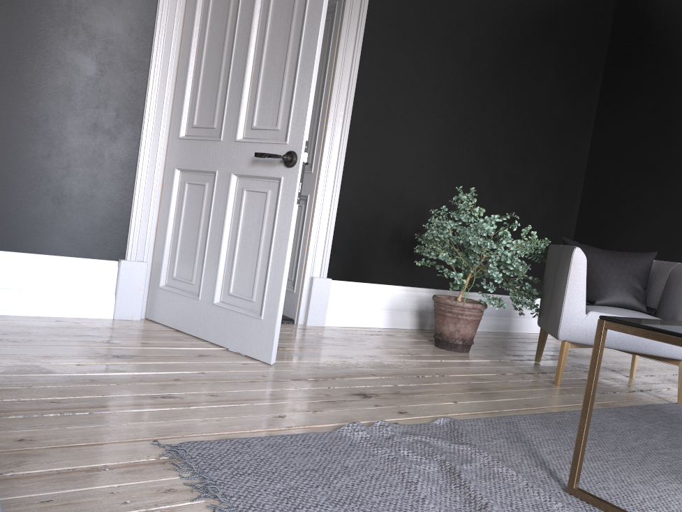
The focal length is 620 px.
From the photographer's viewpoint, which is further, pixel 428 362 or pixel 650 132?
pixel 650 132

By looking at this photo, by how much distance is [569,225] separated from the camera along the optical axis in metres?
5.89

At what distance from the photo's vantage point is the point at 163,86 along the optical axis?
3.53 meters

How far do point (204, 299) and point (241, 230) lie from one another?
43 centimetres

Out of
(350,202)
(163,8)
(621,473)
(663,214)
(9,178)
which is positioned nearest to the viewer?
(621,473)

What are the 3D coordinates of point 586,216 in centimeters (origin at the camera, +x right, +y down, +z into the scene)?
(232, -37, 587)

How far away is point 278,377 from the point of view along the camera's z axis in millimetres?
2776

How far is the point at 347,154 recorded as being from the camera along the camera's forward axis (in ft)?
14.2

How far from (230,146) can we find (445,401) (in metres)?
1.68

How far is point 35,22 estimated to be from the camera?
3133 mm

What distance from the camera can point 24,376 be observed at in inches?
88.6

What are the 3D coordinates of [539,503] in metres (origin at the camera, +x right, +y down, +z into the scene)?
(0.58, 0.72, 1.78)

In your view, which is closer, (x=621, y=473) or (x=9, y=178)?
(x=621, y=473)

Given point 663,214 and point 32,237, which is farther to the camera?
point 663,214

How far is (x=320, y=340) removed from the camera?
379 centimetres

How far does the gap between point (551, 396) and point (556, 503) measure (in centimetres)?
152

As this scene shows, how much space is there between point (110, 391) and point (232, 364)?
2.39 feet

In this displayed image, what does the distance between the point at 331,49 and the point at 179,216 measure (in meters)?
1.63

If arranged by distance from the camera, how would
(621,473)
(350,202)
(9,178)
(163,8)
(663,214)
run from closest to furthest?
(621,473), (9,178), (163,8), (350,202), (663,214)

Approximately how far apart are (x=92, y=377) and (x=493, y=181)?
3772mm

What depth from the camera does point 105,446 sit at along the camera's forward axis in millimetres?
1734

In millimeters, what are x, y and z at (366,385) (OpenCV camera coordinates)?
(116, 602, 2855)

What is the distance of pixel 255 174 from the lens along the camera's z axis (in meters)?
3.09
